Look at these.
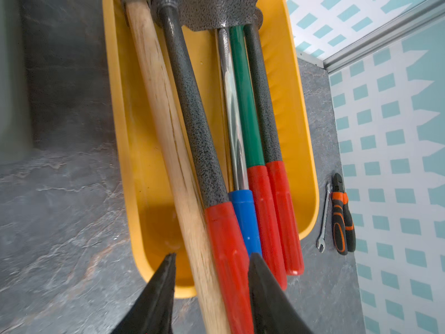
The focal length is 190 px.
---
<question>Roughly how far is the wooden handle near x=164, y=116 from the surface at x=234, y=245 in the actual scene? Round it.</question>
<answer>around 5 in</answer>
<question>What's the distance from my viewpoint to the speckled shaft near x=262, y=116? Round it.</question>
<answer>around 10 in</answer>
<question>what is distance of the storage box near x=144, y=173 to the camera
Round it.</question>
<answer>around 8 in</answer>
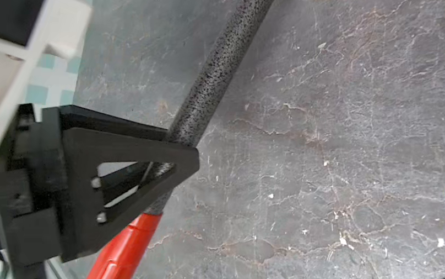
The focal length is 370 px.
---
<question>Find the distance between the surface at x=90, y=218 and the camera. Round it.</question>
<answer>around 10 in</answer>
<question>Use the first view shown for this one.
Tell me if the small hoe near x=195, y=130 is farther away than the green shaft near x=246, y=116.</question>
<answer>no</answer>
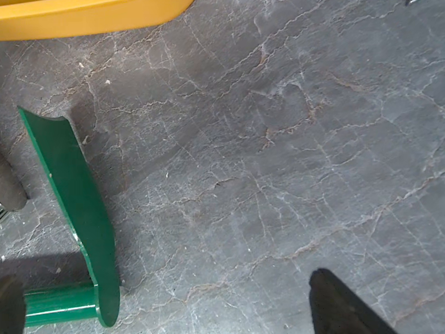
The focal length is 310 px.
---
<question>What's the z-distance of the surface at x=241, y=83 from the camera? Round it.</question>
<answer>around 9 in</answer>
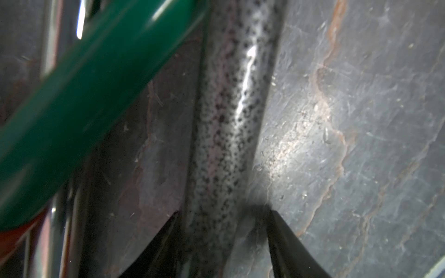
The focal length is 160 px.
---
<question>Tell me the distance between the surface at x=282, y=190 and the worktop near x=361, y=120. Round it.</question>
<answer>around 2 in</answer>
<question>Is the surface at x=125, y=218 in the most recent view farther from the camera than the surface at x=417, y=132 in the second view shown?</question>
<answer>no</answer>
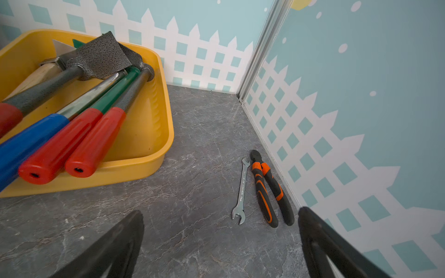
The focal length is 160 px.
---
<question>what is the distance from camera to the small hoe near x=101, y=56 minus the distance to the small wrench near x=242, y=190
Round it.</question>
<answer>around 2 in</answer>
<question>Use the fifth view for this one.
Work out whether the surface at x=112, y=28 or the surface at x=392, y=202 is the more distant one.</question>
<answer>the surface at x=112, y=28</answer>
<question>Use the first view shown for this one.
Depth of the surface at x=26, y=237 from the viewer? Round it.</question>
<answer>around 6 in</answer>
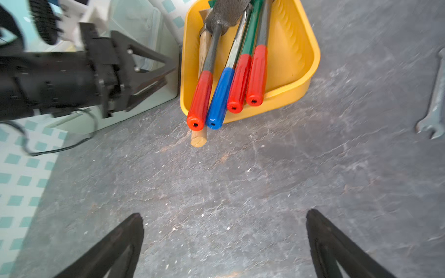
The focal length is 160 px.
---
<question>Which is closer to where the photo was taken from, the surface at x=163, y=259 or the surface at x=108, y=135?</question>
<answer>the surface at x=163, y=259</answer>
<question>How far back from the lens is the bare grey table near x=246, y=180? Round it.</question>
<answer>around 11 in</answer>
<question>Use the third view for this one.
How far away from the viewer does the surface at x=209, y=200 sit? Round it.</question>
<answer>around 9 in</answer>
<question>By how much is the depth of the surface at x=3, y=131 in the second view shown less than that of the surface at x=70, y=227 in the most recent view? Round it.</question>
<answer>9 in</answer>
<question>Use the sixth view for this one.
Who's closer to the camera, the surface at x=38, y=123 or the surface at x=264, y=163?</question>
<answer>the surface at x=264, y=163</answer>
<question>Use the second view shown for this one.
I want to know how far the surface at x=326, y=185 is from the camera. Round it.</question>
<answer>around 10 in</answer>
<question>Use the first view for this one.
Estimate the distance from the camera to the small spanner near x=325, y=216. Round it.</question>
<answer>around 16 in</answer>
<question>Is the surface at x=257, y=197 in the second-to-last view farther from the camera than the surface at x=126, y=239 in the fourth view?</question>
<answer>yes</answer>
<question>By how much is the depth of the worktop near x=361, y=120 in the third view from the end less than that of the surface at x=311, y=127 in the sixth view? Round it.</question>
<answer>7 in</answer>
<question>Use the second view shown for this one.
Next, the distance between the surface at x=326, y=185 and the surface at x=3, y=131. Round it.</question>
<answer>around 7 in</answer>
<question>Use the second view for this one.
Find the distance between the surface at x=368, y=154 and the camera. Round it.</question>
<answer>around 9 in</answer>
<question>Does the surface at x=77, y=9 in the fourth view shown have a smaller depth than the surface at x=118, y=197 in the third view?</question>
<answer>yes</answer>
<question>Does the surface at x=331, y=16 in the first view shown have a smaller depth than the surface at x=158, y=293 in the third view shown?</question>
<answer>no</answer>
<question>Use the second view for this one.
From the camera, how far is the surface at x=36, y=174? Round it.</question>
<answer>around 8 in</answer>
